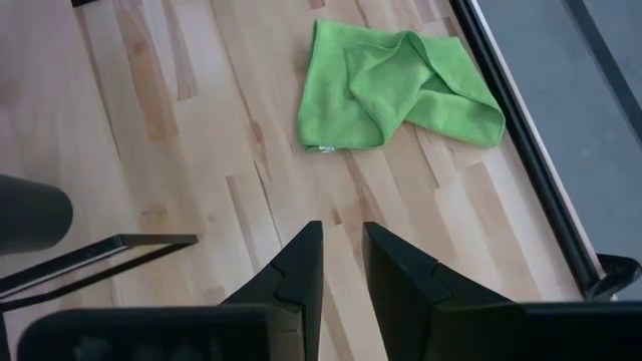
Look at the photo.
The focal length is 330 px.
The green cloth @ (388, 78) is located 394 mm from the end effector's fingertips.
